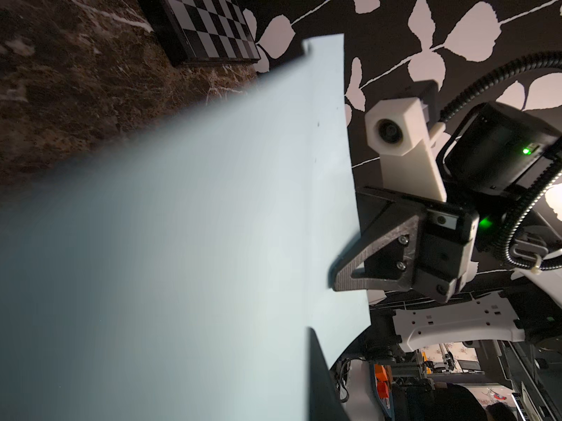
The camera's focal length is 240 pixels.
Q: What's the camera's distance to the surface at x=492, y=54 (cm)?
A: Around 48.8 centimetres
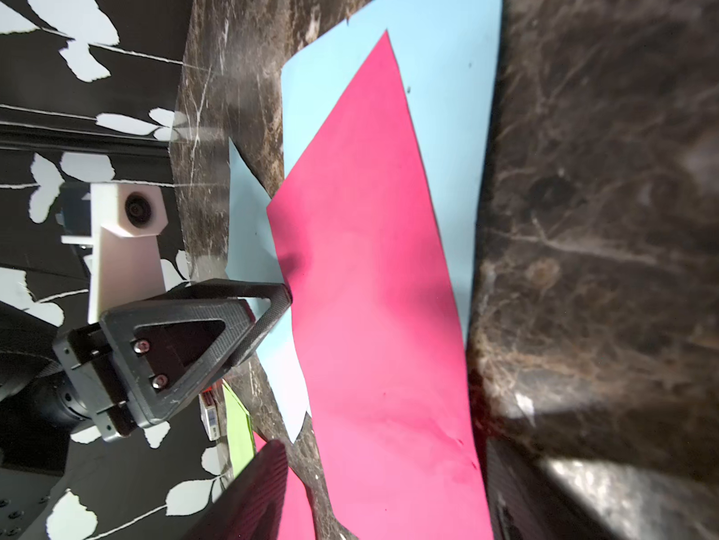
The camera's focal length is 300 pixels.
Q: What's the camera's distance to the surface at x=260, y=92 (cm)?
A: Around 21.8 centimetres
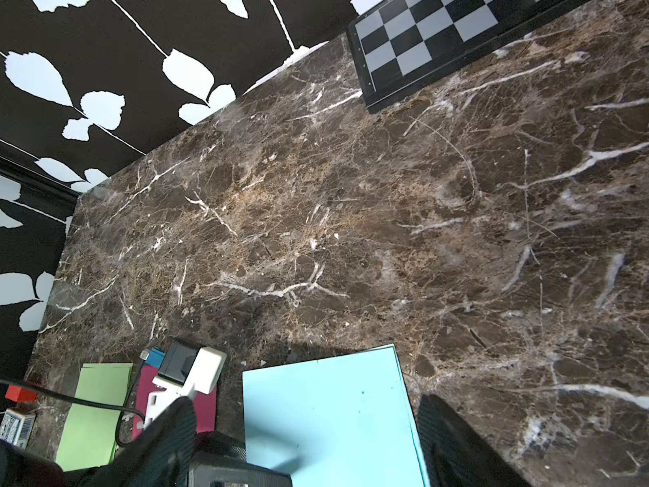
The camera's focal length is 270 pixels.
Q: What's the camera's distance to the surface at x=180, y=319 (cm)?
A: Around 39.0 centimetres
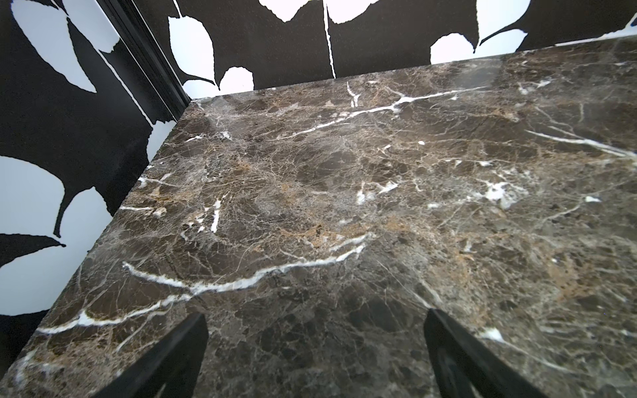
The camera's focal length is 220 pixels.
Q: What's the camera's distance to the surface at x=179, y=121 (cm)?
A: Around 36.5 centimetres
